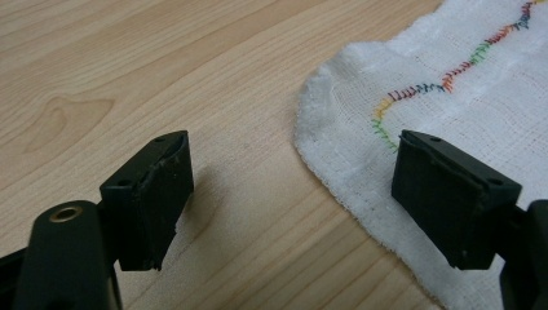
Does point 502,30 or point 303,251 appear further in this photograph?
point 502,30

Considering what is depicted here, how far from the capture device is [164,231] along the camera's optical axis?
71 millimetres

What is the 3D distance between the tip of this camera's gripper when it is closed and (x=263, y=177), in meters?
0.02

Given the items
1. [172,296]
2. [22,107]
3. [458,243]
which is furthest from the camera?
[22,107]

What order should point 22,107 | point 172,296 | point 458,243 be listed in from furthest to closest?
1. point 22,107
2. point 172,296
3. point 458,243

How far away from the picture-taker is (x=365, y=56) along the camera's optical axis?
11.9 cm

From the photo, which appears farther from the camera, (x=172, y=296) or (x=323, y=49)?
(x=323, y=49)

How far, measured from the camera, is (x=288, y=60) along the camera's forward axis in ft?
0.41

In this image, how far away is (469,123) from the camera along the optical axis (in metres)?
0.11

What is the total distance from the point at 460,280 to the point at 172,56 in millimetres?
142

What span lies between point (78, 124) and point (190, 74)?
0.05m

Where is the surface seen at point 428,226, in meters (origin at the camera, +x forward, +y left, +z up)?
(0.077, -0.043, -0.020)

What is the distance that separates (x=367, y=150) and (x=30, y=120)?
137 millimetres

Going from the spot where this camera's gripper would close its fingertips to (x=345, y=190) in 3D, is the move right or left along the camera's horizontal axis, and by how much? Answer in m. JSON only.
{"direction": "right", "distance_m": 0.022}

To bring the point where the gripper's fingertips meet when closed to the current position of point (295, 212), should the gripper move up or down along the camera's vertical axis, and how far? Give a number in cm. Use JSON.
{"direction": "down", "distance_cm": 2.5}

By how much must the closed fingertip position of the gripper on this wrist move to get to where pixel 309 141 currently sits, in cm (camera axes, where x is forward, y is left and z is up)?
(0.3, -0.9, 0.1)

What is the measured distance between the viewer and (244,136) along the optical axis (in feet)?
0.37

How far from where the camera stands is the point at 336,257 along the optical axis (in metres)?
0.09

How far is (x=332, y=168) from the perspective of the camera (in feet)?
0.35

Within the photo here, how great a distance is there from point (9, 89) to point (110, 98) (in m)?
0.04

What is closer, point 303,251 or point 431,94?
point 303,251

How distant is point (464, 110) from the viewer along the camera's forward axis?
11.6 centimetres

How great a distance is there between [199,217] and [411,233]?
0.244 ft

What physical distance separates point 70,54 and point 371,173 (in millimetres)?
142

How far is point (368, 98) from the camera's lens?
4.60 inches

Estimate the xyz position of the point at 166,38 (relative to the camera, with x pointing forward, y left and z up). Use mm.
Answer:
(131, 51, 55)

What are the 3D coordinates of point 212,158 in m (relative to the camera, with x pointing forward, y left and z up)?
(0.108, 0.024, -0.001)
